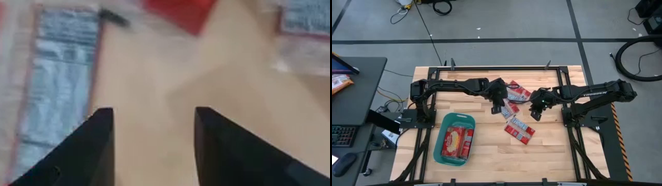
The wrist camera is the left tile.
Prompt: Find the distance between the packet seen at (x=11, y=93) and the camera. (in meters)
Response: 0.241m

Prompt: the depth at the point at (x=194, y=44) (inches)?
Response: 9.5in

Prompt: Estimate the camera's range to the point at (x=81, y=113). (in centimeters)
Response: 23.9cm

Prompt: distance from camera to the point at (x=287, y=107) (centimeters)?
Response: 23.4cm

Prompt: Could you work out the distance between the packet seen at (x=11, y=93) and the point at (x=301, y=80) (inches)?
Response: 6.6in

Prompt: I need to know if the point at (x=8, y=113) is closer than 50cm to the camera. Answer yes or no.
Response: yes

